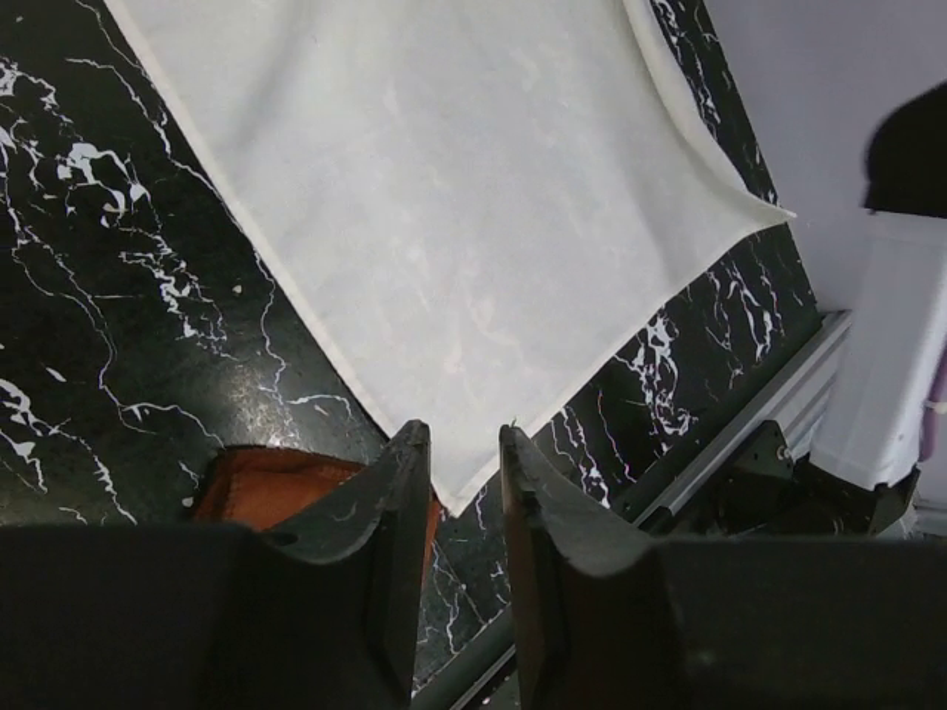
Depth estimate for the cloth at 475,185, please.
Around 43.0 centimetres
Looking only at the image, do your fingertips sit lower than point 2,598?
No
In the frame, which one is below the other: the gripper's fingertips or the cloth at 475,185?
The gripper's fingertips
